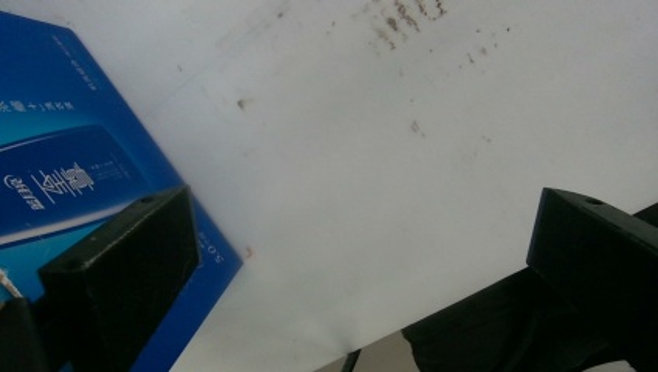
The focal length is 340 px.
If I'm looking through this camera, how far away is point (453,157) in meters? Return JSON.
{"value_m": 0.278}
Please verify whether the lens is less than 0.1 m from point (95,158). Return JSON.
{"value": false}
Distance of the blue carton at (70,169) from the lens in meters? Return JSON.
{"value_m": 0.202}
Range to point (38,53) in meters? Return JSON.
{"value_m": 0.228}
